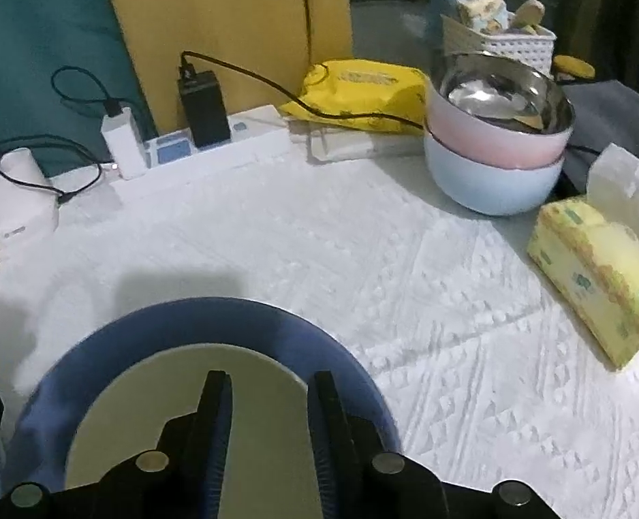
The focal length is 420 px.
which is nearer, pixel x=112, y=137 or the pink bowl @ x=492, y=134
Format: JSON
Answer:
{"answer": "pink bowl @ x=492, y=134"}
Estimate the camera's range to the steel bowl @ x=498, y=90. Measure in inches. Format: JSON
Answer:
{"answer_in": 11.7}
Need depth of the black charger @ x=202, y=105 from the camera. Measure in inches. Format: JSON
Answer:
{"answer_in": 14.1}
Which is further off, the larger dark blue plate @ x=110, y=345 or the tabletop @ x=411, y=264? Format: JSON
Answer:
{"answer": "tabletop"}
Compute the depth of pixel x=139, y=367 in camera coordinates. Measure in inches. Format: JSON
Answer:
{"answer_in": 6.6}
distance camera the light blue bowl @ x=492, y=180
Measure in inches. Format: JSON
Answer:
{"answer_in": 10.7}
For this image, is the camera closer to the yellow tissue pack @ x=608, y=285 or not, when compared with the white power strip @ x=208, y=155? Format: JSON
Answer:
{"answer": true}
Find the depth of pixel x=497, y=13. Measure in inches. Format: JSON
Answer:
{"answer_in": 13.0}
